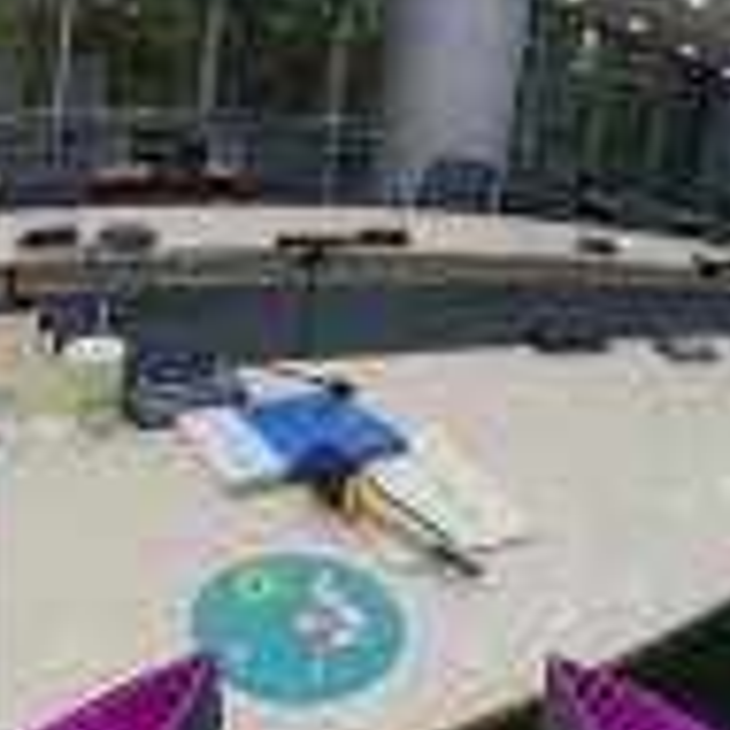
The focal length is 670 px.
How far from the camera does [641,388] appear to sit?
145.4 centimetres

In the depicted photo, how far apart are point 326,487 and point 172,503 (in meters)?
0.202

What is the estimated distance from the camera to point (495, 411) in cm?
122.2

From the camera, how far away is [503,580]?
0.762m

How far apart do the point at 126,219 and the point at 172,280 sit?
59.0 centimetres

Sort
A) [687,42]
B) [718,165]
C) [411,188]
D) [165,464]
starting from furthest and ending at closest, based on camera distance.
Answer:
1. [718,165]
2. [687,42]
3. [411,188]
4. [165,464]

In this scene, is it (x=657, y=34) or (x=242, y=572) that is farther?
(x=657, y=34)

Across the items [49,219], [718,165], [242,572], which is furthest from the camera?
[718,165]

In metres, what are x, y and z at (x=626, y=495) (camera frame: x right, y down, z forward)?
(0.408, 0.200, 0.982)

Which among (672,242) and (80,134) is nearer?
(672,242)

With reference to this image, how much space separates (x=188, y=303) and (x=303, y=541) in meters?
1.818

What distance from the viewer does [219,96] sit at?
5.603m

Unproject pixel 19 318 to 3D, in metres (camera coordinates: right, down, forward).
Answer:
(-0.600, -0.089, 1.058)

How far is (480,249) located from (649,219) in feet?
6.868

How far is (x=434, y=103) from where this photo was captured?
4.326 meters

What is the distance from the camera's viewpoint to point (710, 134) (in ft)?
29.851

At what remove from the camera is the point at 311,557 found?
2.497ft

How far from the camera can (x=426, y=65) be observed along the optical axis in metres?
4.258

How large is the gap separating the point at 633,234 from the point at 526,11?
1798 mm

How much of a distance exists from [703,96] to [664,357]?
950.6cm

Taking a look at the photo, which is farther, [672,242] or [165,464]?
[672,242]

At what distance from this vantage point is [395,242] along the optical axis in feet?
8.006

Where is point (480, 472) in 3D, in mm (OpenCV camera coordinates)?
(176, 162, 1007)
